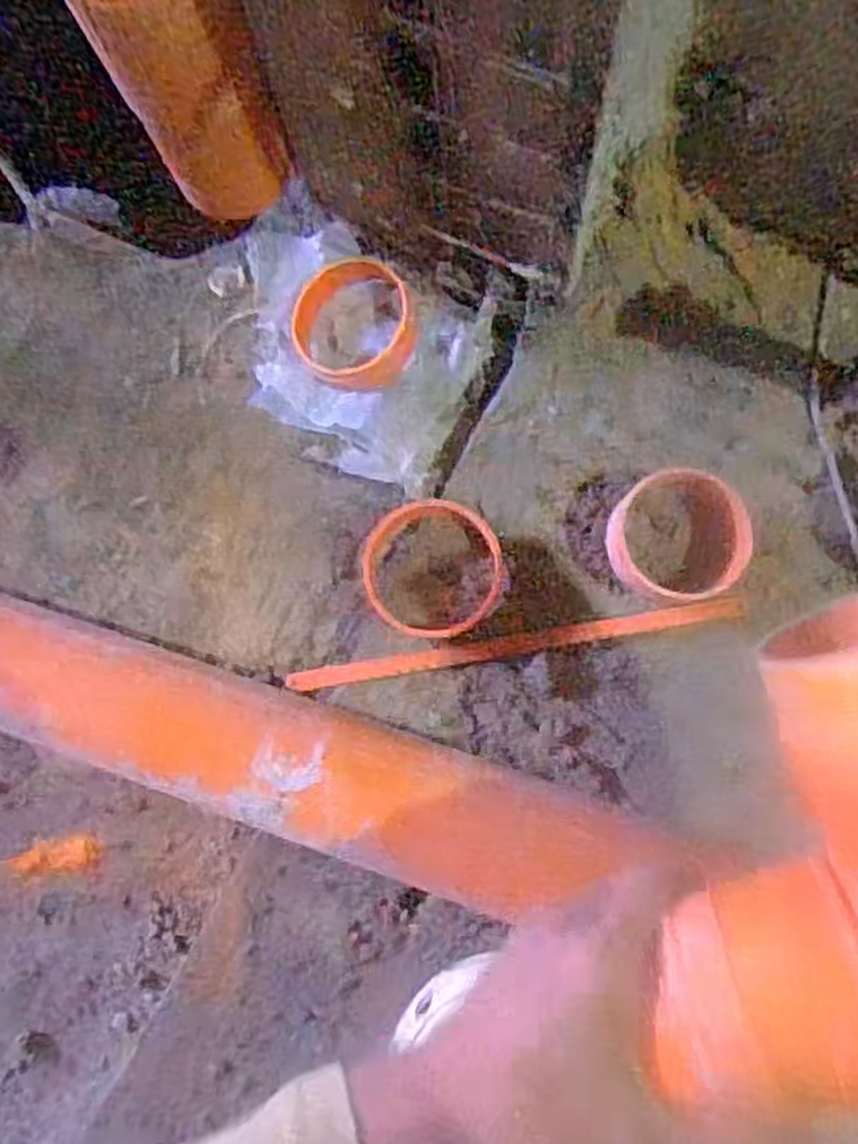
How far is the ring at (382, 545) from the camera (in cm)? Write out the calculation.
Endpoints: (359, 570), (506, 570)
Actual span ≈ 9.7 cm
Span in the image = 506 - 359 = 147 px
Focal length ≈ 830 px
Depth = focal length · actual span / span in the image = 830 · 9.7 / 147 = 54.8 cm
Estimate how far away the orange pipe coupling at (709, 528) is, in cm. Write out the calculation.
Endpoints: (605, 535), (753, 535)
Actual span ≈ 9.6 cm
Span in the image = 753 - 605 = 148 px
Depth = focal length · actual span / span in the image = 830 · 9.6 / 148 = 53.8 cm
